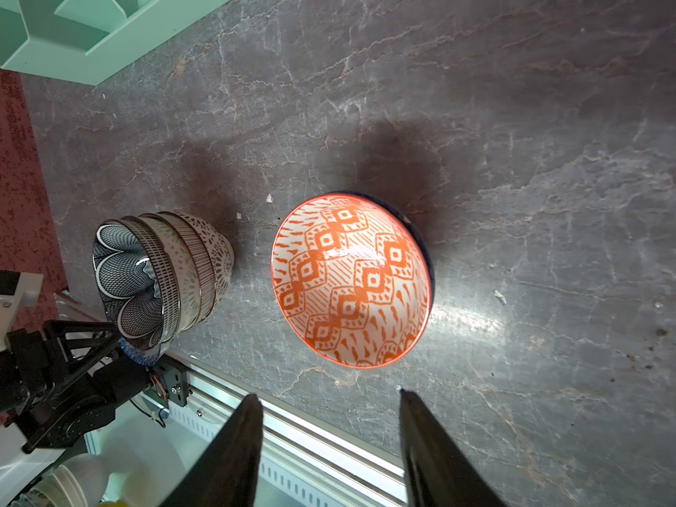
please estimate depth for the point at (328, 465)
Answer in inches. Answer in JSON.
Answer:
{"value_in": 13.8}
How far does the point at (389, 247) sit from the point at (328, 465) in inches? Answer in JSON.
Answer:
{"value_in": 11.1}
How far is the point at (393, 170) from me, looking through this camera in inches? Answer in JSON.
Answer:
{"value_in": 9.1}
